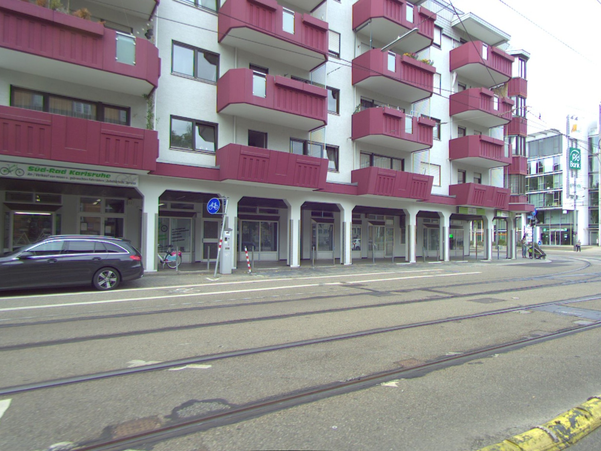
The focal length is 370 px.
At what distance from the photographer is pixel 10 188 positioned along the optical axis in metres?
14.3

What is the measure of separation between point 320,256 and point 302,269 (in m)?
7.06

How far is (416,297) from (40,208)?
47.6 ft

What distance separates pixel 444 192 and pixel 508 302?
15682mm

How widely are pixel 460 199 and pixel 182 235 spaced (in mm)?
16427

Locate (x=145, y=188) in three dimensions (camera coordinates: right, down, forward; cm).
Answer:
(-569, -129, 1340)

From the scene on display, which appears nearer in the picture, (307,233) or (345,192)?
(345,192)

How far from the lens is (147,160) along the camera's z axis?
12.3 metres

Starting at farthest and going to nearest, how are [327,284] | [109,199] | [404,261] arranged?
[404,261] → [109,199] → [327,284]

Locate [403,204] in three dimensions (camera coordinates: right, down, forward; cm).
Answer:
(590, -115, 2148)

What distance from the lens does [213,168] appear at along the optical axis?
47.1 feet

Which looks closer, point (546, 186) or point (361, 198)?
point (361, 198)

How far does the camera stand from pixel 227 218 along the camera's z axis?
1525 cm

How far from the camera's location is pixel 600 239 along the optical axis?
222 ft

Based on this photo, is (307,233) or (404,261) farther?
(307,233)

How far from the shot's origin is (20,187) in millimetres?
14460

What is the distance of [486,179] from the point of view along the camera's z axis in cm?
2646

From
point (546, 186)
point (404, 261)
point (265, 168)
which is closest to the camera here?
point (265, 168)

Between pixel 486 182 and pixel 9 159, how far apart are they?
2686 centimetres

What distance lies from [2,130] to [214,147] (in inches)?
270

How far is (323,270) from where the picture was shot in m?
15.8

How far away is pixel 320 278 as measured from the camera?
12.7 meters

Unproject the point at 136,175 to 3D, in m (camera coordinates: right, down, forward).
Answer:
(-5.93, -1.74, 13.25)
